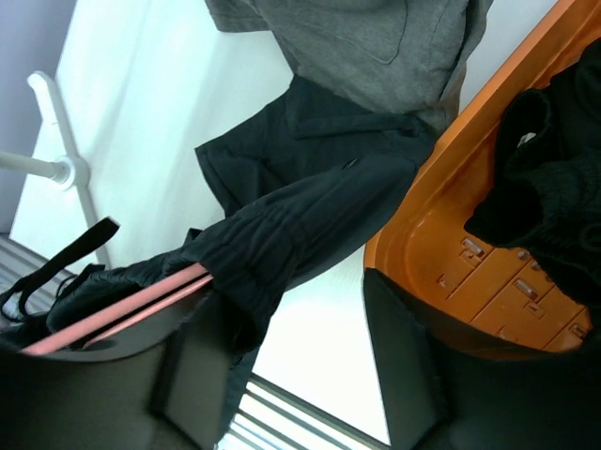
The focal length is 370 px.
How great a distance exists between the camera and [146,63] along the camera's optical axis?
0.560m

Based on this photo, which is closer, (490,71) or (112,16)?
(490,71)

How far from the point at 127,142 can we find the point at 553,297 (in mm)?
596

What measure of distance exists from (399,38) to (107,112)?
0.491 m

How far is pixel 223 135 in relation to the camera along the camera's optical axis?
1.659ft

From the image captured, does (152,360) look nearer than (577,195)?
Yes

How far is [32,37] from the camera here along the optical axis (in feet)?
1.972

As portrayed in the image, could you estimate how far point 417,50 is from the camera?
24.8 cm

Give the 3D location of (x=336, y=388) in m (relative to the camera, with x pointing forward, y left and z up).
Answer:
(0.445, -0.039, -0.194)

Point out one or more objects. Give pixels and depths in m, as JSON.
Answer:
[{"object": "black shorts", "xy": [554, 206], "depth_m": 0.242}]

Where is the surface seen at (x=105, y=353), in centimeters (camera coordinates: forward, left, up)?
(6.6, 3.6, -2.3)

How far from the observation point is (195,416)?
9.2 centimetres

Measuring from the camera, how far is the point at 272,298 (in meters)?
0.124

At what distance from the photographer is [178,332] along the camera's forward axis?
0.084 metres

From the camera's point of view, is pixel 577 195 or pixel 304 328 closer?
pixel 577 195

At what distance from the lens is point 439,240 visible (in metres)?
0.396

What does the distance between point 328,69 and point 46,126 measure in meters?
0.503

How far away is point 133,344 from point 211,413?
0.046 meters
